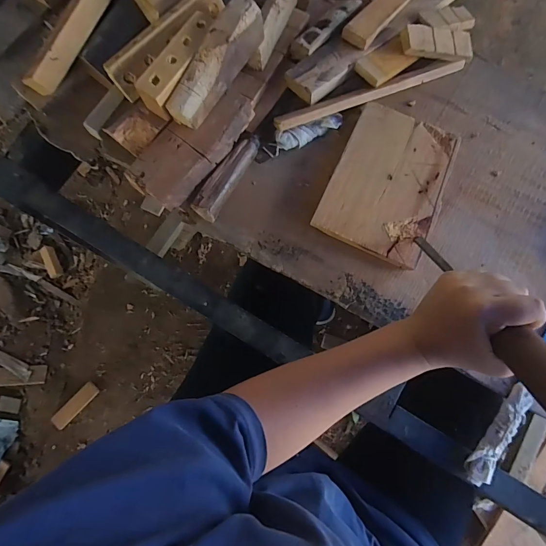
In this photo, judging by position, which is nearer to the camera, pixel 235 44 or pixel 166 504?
pixel 166 504

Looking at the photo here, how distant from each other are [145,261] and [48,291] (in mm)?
939

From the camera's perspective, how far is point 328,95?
48.0cm

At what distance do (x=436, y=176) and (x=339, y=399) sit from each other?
0.304 m

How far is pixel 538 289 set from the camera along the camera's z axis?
0.427 m

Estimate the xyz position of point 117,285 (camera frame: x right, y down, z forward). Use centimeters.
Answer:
(-48.6, 4.0, 113.4)

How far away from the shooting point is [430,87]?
1.609ft

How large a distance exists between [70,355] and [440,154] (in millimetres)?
1139

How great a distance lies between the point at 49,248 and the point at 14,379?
0.417m

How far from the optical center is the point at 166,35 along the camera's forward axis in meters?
0.429

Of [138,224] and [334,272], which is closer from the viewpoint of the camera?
[334,272]

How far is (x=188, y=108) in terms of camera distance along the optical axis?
40.7cm

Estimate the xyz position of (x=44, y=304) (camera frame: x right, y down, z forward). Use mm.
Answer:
(-742, 103, 1181)

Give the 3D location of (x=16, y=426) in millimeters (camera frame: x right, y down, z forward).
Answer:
(-771, 463, 1095)

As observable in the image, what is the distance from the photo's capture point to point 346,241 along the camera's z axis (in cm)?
42.7

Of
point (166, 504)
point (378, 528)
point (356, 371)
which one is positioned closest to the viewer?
point (166, 504)

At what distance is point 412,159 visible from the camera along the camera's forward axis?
17.77 inches

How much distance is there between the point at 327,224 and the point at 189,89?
0.219 meters

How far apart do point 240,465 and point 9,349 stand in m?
1.180

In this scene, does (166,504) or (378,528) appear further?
(378,528)

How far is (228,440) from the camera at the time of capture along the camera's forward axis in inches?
10.88

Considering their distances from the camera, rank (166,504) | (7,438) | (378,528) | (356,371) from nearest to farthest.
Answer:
(166,504) → (356,371) → (378,528) → (7,438)

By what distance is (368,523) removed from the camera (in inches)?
16.04
